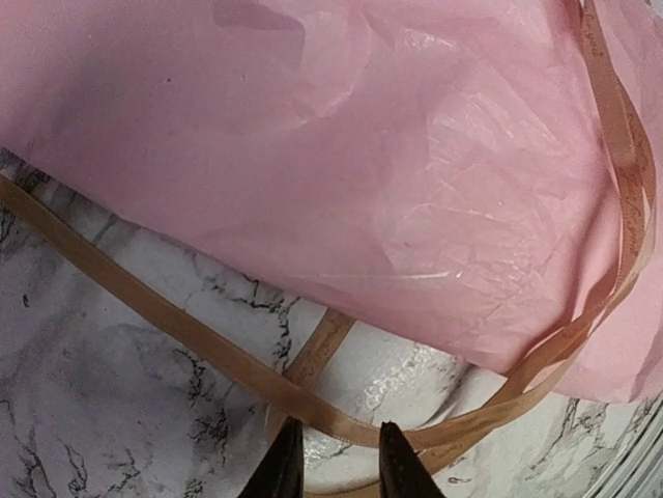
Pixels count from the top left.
[request] depth of the spot at pixel (144, 76)
No need to be exact.
[reply] 8 cm
[request] Work out how far the spot at pixel (320, 284) is from the camera's viewpoint. No need to be exact.
[reply] 9 cm
[request] what depth is the spot at pixel (574, 311) at
No need to be exact.
[reply] 10 cm
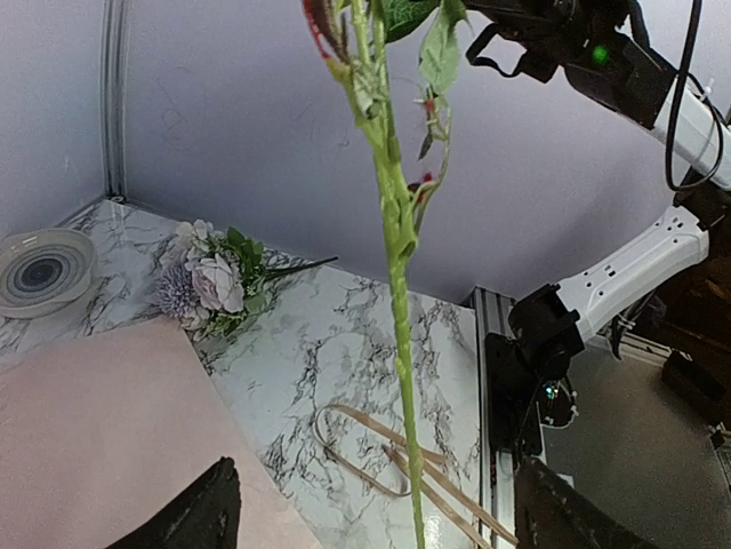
[request] depth of the spot at pixel (507, 468)
No need to be exact.
[reply] 38 cm
[request] Work out how far the spot at pixel (130, 479) is from the camera's viewpoint. No need to be exact.
[reply] 27 cm
[request] what depth is the spot at pixel (46, 281) at
No need to be exact.
[reply] 40 cm
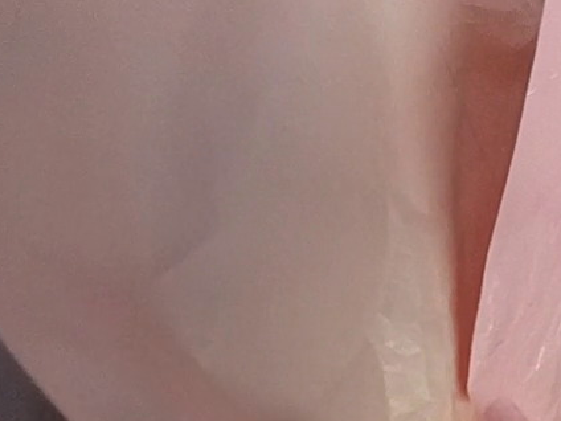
[request] depth of the spot at pixel (11, 148)
No need to be exact.
[reply] 8 cm
[request] Work out how far the spot at pixel (290, 245) is from the camera's viewpoint. No need to be exact.
[reply] 10 cm
[request] what depth is the spot at pixel (31, 80) at
No need to be exact.
[reply] 8 cm
